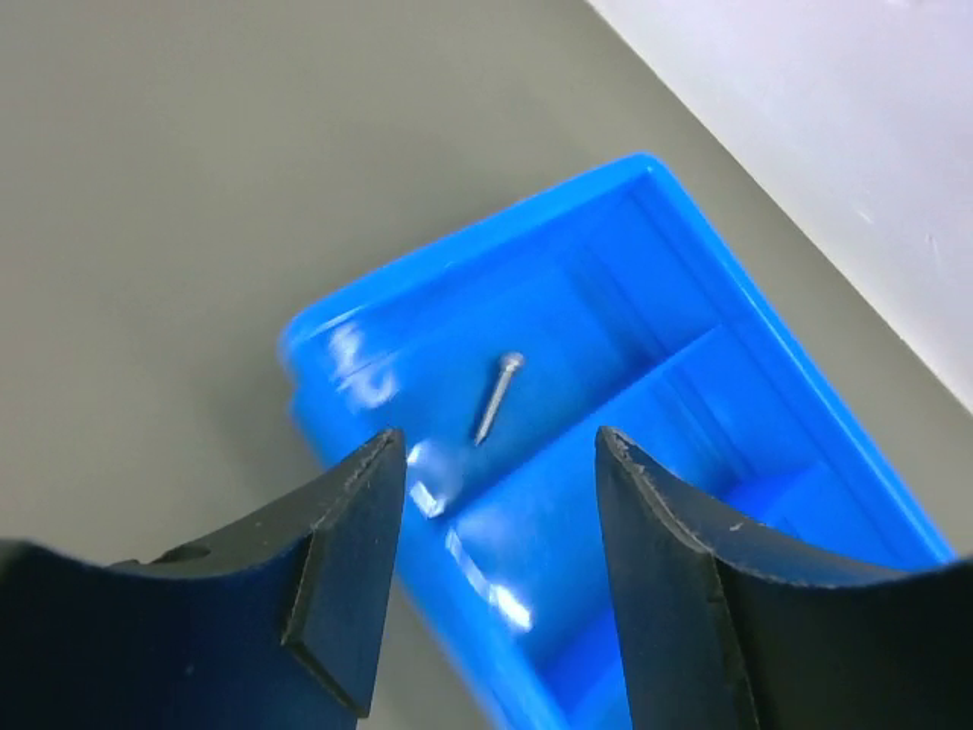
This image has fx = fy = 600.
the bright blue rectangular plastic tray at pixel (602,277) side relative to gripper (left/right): right
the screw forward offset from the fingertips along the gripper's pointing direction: 119 millimeters
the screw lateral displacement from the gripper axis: right by 7 millimeters
